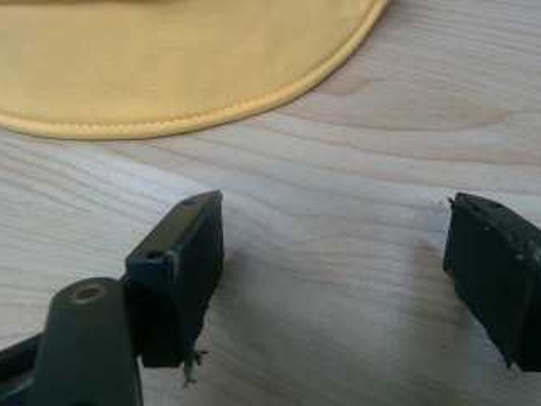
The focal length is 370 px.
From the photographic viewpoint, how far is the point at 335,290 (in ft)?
0.334

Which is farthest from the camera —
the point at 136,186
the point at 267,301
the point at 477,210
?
the point at 136,186

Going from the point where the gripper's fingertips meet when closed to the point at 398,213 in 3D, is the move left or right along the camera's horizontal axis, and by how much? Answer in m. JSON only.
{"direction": "right", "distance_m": 0.022}

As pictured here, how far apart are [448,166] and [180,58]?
0.316ft

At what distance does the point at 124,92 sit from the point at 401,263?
0.104m

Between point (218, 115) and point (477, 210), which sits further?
point (218, 115)

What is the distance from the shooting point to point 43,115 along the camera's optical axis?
0.431 feet

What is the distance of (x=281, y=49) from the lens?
0.131 meters

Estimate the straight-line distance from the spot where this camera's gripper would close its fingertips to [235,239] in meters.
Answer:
0.028

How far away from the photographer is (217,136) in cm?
13.1

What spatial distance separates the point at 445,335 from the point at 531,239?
1.61 inches

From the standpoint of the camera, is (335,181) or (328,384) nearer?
(328,384)

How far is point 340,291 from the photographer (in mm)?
101

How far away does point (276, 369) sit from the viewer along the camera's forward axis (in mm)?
93

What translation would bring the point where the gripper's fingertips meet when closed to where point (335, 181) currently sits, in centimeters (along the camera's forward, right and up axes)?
(0.8, 0.4, 1.3)

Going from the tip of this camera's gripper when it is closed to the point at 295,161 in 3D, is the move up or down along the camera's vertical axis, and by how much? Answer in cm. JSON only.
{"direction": "up", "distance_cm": 2.0}

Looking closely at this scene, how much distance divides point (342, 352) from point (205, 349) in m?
0.036

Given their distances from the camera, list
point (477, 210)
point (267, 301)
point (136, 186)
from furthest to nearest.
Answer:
point (136, 186) > point (267, 301) > point (477, 210)

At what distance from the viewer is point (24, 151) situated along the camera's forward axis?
0.134 m

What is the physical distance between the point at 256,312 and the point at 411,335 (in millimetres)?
42

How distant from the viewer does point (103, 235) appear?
0.115 meters

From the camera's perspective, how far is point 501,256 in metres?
0.068

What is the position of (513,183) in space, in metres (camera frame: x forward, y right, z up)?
(0.114, 0.079, 0.006)

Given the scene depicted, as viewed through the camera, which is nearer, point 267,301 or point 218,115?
point 267,301

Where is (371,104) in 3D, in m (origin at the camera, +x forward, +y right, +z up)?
(0.134, 0.038, 0.037)

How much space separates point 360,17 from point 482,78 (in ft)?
0.175

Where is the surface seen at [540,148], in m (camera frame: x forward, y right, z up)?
(0.120, 0.094, 0.019)
